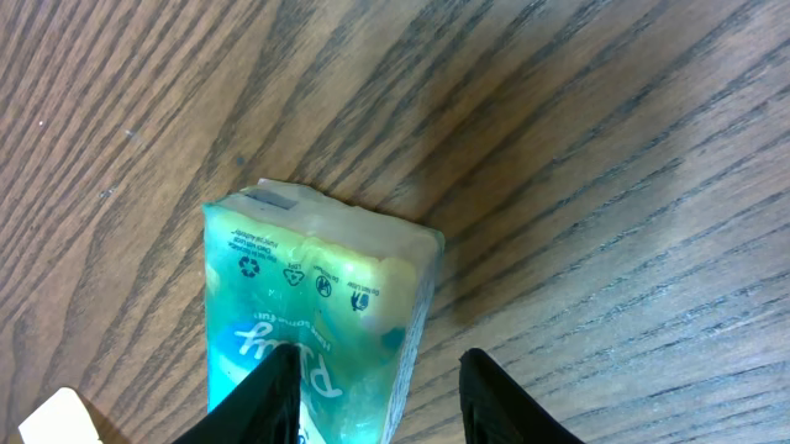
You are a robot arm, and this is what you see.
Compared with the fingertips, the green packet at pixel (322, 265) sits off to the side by 1.4 cm to the left.
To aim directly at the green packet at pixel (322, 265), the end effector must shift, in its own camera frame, up.
